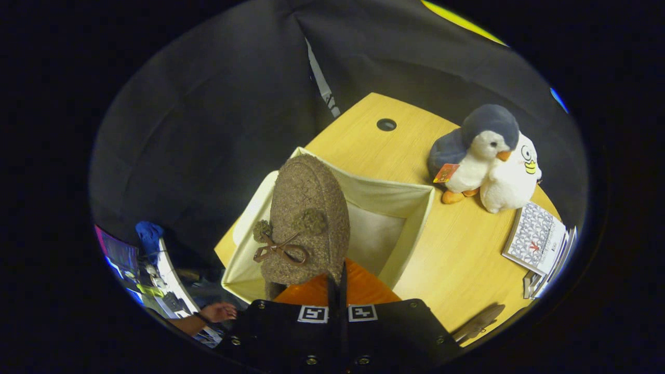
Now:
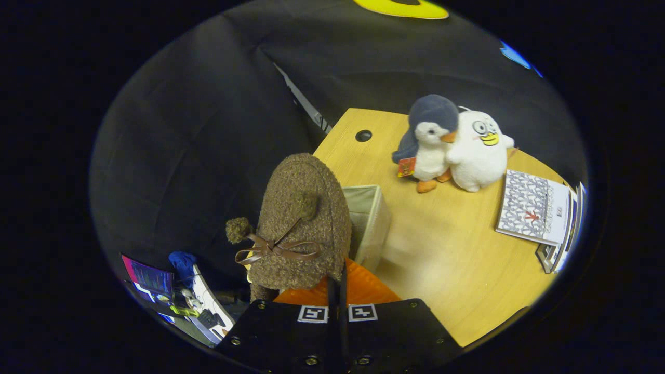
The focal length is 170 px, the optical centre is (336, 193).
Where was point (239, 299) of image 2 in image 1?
[204, 278]
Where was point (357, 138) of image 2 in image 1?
[379, 125]
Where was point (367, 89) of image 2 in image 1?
[401, 77]
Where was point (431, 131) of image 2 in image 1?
[494, 143]
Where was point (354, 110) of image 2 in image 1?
[377, 96]
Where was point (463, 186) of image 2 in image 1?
[488, 205]
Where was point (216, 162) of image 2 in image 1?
[205, 124]
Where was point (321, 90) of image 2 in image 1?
[346, 67]
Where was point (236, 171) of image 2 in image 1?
[224, 138]
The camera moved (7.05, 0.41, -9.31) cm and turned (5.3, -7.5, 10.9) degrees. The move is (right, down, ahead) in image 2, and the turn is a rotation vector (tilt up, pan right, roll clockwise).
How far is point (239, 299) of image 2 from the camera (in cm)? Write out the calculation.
In image 1: (204, 278)
Lens distortion: too large to triangulate
Estimated depth ≈ 103.3 cm
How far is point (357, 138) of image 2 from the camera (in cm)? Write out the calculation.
In image 1: (379, 125)
Lens distortion: too large to triangulate
Estimated depth ≈ 54.0 cm
